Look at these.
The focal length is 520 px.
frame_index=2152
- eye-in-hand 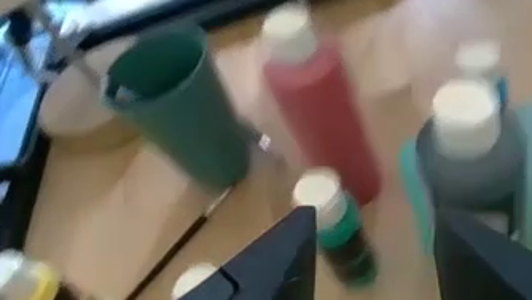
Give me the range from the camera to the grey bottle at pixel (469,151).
21.2 centimetres.

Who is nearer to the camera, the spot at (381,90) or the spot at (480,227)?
The spot at (480,227).

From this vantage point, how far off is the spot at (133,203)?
48.5 centimetres.

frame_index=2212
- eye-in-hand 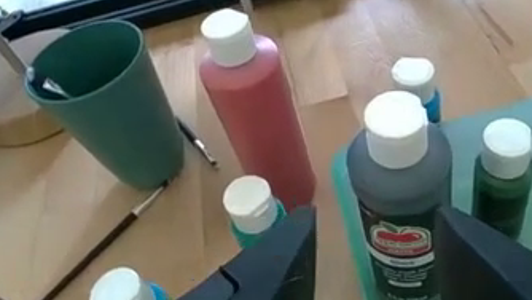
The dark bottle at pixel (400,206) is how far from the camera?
22.9 centimetres.

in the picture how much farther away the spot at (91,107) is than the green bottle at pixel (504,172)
8.3 centimetres.

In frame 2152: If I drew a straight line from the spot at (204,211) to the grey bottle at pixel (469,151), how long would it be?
27.3 centimetres.

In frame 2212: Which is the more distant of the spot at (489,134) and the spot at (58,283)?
The spot at (58,283).

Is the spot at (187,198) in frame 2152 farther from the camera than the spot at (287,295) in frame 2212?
Yes.

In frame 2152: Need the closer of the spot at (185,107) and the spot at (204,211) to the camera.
The spot at (185,107).

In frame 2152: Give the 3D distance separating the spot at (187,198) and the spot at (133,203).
5.5 centimetres.

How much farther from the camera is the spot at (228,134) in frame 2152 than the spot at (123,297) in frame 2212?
14.8 centimetres.

